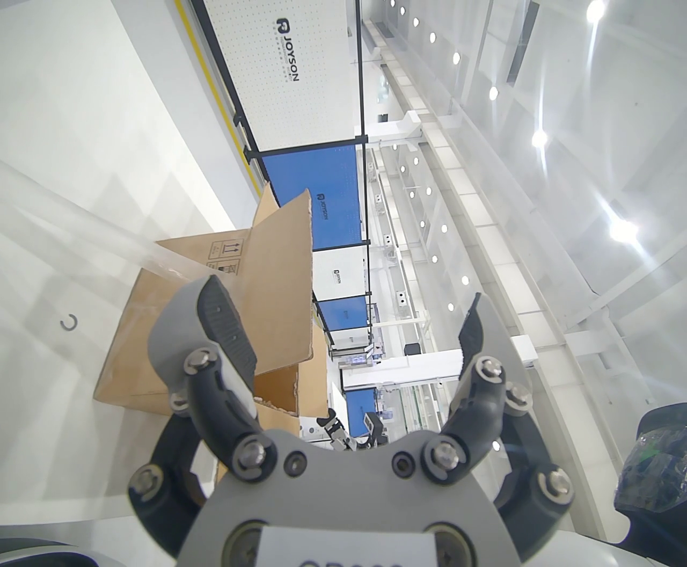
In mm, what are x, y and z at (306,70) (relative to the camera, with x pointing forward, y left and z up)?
(1983, 358, 1713)

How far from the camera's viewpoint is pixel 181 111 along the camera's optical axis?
1.519m

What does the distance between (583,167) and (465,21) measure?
4000mm

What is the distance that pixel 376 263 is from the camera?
7.024m

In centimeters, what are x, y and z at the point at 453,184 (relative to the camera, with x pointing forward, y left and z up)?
(558.9, -225.9, 216.9)

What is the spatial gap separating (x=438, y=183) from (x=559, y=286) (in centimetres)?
359.5

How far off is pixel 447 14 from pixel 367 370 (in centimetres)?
840.0

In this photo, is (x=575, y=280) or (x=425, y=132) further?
(x=425, y=132)

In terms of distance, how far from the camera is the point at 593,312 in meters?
3.565

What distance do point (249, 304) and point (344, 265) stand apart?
12.375 feet

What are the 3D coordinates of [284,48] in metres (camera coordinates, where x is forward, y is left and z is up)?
(1.847, 0.506, 1.785)

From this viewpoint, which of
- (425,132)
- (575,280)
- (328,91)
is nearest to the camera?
(328,91)

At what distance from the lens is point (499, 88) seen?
4.446m

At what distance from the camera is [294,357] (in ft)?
0.843

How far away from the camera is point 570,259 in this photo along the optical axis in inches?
149.42

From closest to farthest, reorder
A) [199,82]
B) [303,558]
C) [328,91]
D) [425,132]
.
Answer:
[303,558] < [199,82] < [328,91] < [425,132]

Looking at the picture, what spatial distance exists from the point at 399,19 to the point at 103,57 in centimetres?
1029.2

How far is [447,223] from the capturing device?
20.575 ft

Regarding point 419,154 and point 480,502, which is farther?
point 419,154

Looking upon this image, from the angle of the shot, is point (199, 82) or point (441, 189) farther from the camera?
point (441, 189)

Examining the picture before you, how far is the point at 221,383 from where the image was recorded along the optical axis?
7.5 cm

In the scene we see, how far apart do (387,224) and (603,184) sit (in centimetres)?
453.4

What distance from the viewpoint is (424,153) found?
665.3cm
